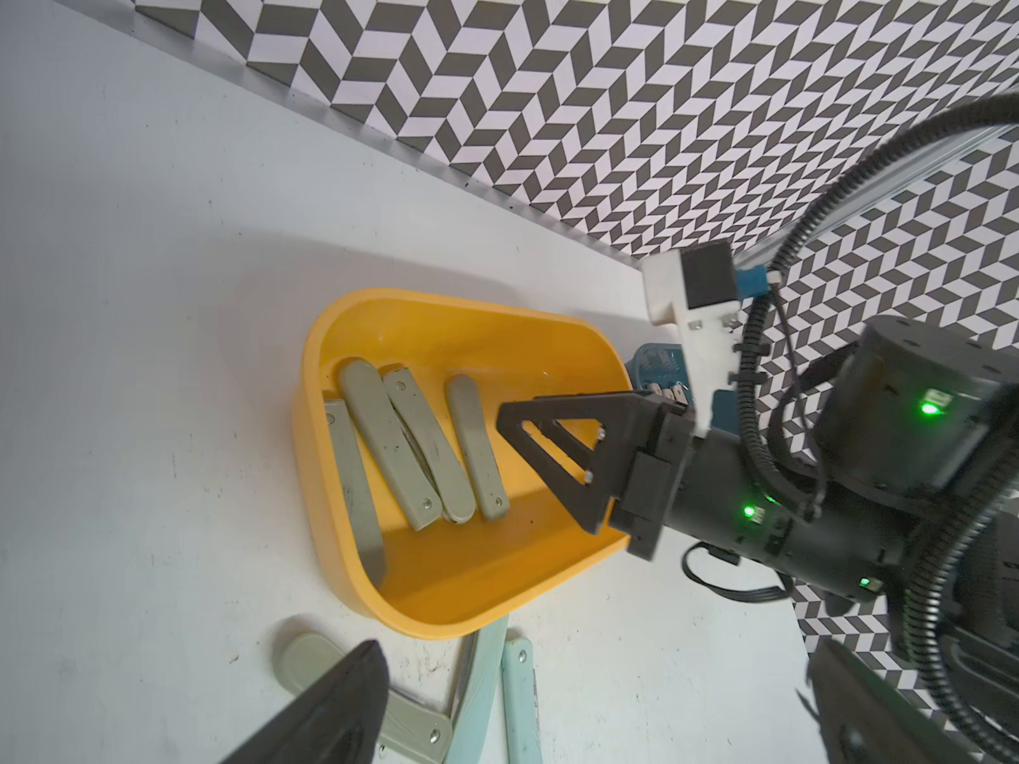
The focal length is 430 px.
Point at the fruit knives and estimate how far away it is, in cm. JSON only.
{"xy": [389, 450], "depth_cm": 25.9}
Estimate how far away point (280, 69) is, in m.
0.299
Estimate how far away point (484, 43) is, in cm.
32.0
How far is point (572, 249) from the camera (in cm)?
50.3
